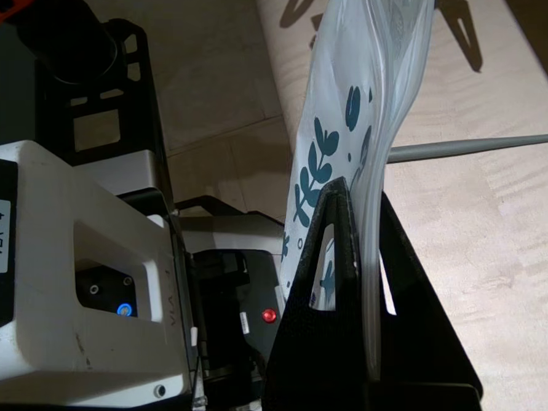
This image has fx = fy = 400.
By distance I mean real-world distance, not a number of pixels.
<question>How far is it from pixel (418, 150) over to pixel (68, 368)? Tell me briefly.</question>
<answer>It's about 0.267 meters.</answer>
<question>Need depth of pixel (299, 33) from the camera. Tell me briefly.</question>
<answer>Its depth is about 0.351 meters.</answer>
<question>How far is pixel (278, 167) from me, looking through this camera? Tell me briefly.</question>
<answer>Maybe 1.140 meters.</answer>
